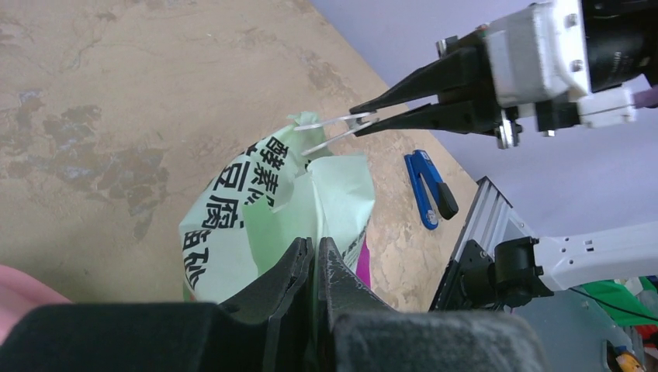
Question: Which object, the spot at pixel (22, 247) or the spot at pixel (425, 57), has more distance to the camera? Reply in plain English.
Answer: Of the spot at pixel (22, 247) and the spot at pixel (425, 57), the more distant from the viewpoint is the spot at pixel (425, 57).

Question: I'm wondering how far the spot at pixel (22, 247) is from the spot at pixel (358, 20). No need to be exact. Reply in plain English.
Answer: A straight line from the spot at pixel (358, 20) to the spot at pixel (22, 247) would be 67 centimetres long.

Question: How far is the spot at pixel (60, 161) from where the picture was taken? No need to be exact. Reply in plain English.
Answer: Looking through the camera, the spot at pixel (60, 161) is about 35 centimetres away.

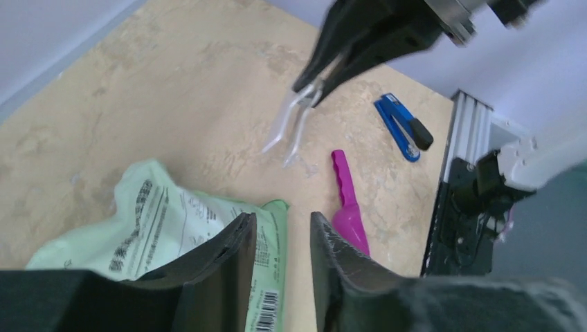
Question: Which object, the spot at pixel (463, 256) or the spot at pixel (142, 227), has more distance to the camera? Reply in plain English.
Answer: Of the spot at pixel (463, 256) and the spot at pixel (142, 227), the more distant from the viewpoint is the spot at pixel (463, 256).

Question: I'm wondering how far the spot at pixel (463, 256) is from the spot at pixel (57, 77). No need to be exact. Reply in plain English.
Answer: A straight line from the spot at pixel (57, 77) to the spot at pixel (463, 256) would be 77 centimetres long.

Question: How far is the spot at pixel (543, 51) from where the picture was taken? No need to be exact. Reply in plain English.
Answer: Looking through the camera, the spot at pixel (543, 51) is about 59 centimetres away.

